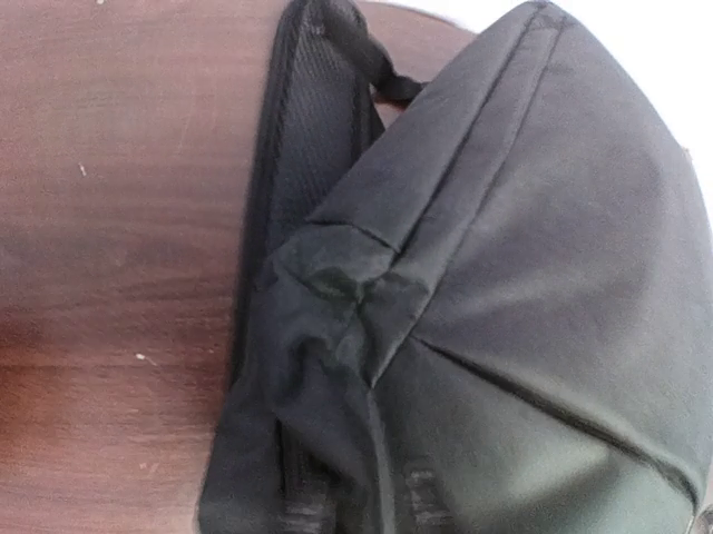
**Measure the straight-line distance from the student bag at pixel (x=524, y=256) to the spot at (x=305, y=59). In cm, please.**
19.2 cm.

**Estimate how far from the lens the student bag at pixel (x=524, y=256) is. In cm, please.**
13.9 cm.

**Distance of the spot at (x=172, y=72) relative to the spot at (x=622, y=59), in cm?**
52.5 cm.

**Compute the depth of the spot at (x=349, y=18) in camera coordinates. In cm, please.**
23.9 cm.

